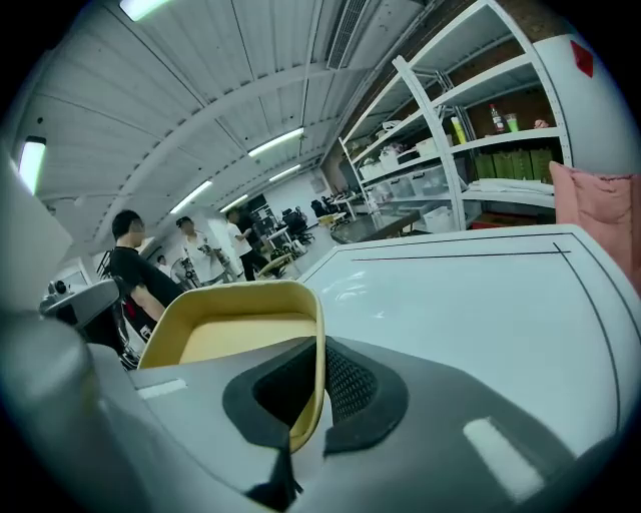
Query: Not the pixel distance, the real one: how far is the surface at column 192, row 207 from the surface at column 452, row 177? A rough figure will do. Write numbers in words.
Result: six hundred thirty-six centimetres
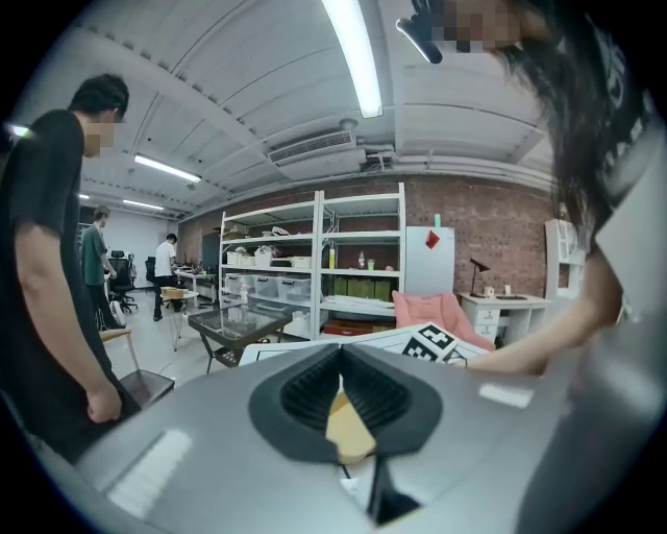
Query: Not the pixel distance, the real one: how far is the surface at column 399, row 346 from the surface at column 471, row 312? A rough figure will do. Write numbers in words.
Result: one hundred seventy-five centimetres
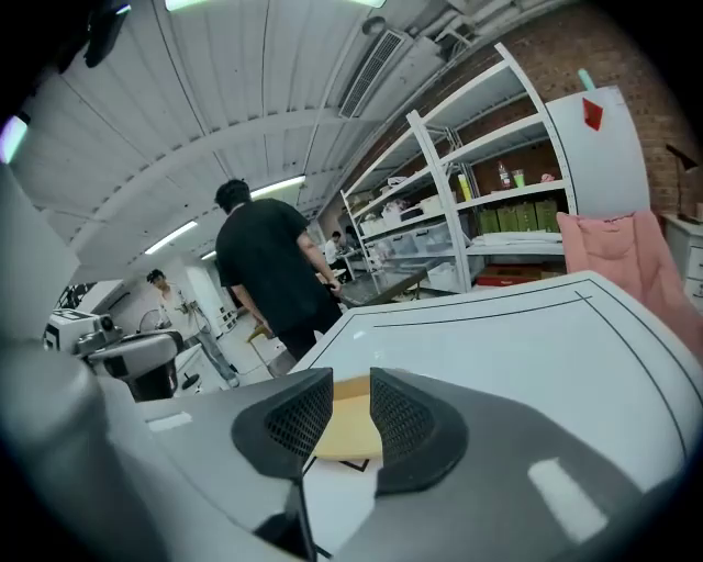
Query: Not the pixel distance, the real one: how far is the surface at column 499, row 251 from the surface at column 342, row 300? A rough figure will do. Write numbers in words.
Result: one hundred forty centimetres
